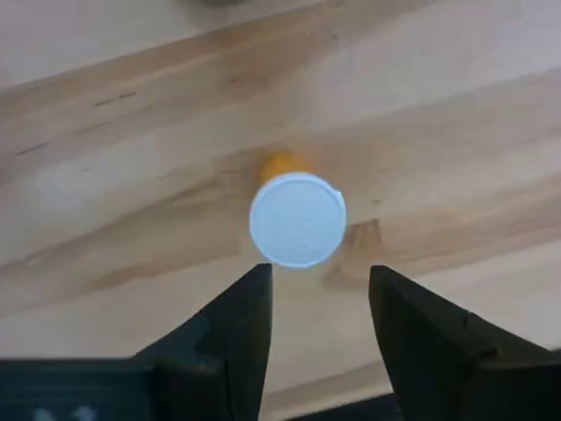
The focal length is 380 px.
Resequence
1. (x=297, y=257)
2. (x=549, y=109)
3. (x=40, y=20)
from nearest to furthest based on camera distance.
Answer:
(x=297, y=257)
(x=40, y=20)
(x=549, y=109)

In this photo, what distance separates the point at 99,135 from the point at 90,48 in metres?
0.033

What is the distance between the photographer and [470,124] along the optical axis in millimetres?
166

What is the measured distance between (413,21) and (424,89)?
0.090ft

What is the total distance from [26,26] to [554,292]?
0.274 metres

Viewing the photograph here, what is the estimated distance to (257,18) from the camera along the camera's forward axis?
0.148m

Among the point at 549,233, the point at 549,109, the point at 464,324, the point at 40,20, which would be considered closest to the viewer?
the point at 464,324

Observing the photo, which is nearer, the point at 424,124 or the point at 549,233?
the point at 424,124

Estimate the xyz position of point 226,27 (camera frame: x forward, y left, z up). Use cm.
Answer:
(14.9, 2.1, 7.2)

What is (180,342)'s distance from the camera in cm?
6.3

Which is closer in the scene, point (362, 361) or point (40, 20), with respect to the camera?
point (40, 20)

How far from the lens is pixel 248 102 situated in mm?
158

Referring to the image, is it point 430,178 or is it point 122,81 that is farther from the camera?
point 430,178

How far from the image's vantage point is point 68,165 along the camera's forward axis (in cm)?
16.3

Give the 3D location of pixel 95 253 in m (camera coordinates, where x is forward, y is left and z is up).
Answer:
(0.177, 0.086, -0.020)

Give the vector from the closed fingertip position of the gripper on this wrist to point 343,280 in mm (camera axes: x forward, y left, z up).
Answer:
(79, -19, -15)

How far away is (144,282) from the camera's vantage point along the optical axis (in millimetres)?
183

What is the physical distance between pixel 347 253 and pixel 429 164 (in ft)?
0.184

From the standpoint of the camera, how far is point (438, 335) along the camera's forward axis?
0.066 metres

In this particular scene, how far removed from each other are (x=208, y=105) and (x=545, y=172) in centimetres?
15.8

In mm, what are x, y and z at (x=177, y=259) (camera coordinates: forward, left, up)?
(180, 49, -23)

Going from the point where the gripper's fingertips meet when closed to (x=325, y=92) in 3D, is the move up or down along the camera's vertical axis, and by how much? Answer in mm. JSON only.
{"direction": "up", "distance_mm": 69}

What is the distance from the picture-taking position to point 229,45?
0.494ft

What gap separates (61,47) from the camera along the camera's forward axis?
148 mm

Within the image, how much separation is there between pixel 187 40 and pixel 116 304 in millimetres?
127

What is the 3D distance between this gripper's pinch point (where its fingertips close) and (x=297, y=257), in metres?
0.010

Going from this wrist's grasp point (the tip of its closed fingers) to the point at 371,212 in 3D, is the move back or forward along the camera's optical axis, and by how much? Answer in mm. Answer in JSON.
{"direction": "forward", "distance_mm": 68}
